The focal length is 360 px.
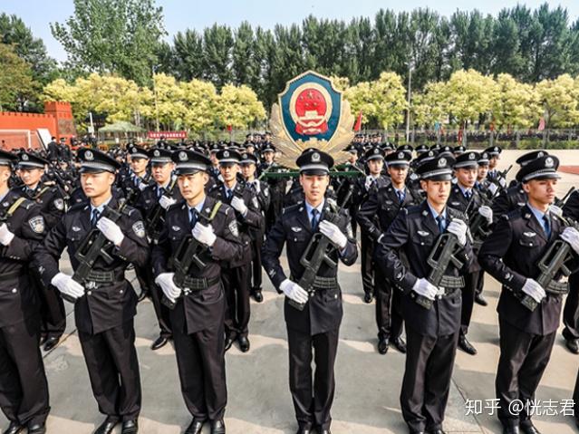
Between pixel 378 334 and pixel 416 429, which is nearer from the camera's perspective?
pixel 416 429

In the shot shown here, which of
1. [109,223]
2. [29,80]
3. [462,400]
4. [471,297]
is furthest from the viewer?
[29,80]

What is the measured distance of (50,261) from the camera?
9.99 ft

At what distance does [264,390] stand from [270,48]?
50.8m

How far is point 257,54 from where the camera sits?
4890 centimetres

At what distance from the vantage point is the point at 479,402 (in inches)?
140

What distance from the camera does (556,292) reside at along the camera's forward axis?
2987 mm

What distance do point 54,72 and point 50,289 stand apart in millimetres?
60217

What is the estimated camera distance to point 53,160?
50.2ft

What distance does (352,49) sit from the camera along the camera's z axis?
4901 centimetres

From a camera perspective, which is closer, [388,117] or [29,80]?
[388,117]

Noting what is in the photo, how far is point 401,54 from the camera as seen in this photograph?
4849cm

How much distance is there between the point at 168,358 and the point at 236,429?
1.54m

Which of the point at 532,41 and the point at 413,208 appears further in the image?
the point at 532,41

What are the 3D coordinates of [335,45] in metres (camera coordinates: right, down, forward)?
(6.17, -22.86, 48.23)

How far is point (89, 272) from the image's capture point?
2959 millimetres

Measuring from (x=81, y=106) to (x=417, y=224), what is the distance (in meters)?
45.3

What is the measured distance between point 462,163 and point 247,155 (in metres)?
3.52

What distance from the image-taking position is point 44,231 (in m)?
3.31

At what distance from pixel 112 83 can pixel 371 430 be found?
130 feet

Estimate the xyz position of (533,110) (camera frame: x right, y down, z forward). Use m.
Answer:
(22.22, -9.75, 32.97)

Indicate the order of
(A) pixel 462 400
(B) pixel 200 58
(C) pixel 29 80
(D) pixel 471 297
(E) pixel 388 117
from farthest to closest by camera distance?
(B) pixel 200 58
(C) pixel 29 80
(E) pixel 388 117
(D) pixel 471 297
(A) pixel 462 400

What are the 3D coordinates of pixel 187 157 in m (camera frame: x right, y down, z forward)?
(-0.87, -0.51, 3.08)
